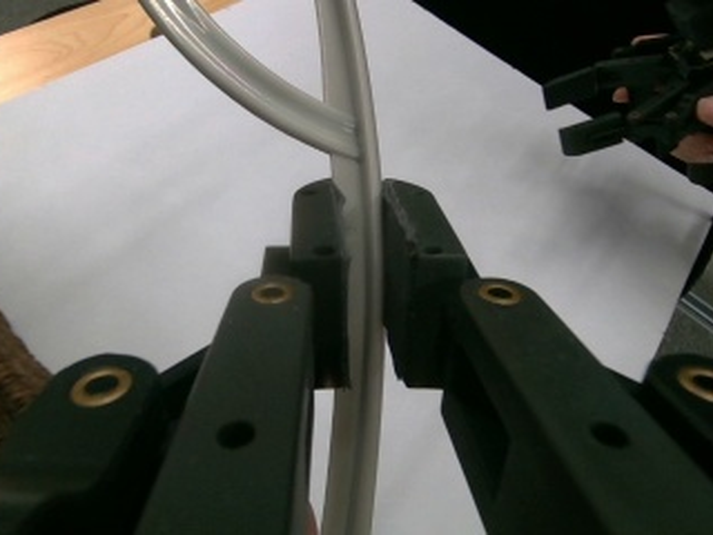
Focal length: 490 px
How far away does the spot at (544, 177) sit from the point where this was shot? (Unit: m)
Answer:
approximately 0.460 m
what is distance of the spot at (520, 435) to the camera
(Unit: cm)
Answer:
approximately 5.8 cm
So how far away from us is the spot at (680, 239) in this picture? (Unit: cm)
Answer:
approximately 45.5 cm
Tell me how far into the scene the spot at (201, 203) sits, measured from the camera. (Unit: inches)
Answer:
approximately 13.8 in
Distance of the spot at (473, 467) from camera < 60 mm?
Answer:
nope
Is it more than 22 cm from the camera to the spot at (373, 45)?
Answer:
yep
